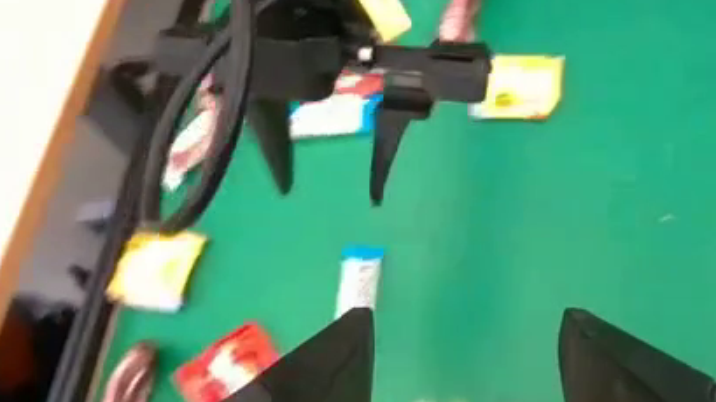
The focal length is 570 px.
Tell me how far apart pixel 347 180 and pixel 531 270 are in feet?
0.629

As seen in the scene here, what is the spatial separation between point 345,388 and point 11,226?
630 mm

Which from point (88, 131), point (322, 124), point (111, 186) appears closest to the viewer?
point (322, 124)

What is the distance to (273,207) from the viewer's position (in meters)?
0.543

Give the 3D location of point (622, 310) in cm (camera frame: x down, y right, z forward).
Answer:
(8.2, 19.8, 40.1)

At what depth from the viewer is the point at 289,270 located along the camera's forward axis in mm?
500

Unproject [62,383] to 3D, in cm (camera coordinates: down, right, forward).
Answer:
(15.2, -24.3, 48.2)

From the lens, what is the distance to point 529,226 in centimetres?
46.0

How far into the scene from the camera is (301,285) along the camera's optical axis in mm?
489

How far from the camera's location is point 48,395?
502 millimetres

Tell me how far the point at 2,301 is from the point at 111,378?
0.159 metres

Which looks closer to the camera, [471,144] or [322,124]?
[471,144]

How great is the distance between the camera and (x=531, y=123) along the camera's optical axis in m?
0.518

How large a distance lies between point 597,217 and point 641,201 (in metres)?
0.038

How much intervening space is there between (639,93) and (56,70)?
2.176 feet

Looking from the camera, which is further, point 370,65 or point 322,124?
point 322,124

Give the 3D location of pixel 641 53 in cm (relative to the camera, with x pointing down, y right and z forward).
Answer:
(-14.3, 27.3, 52.8)

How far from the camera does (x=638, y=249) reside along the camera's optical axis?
0.423m

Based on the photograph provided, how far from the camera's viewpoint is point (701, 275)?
0.398 meters

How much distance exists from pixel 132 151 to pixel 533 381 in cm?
48.9

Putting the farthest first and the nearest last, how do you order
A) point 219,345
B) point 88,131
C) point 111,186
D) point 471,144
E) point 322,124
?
point 88,131, point 111,186, point 322,124, point 471,144, point 219,345

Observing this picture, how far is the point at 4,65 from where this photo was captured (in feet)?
2.523

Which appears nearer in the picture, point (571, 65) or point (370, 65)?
point (370, 65)
